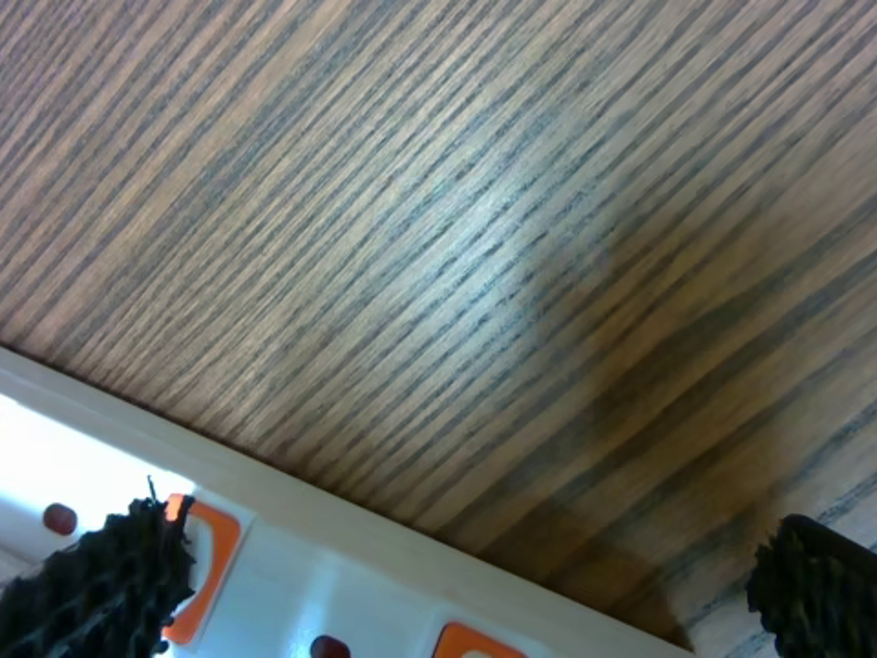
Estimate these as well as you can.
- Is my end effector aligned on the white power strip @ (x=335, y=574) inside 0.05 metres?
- yes
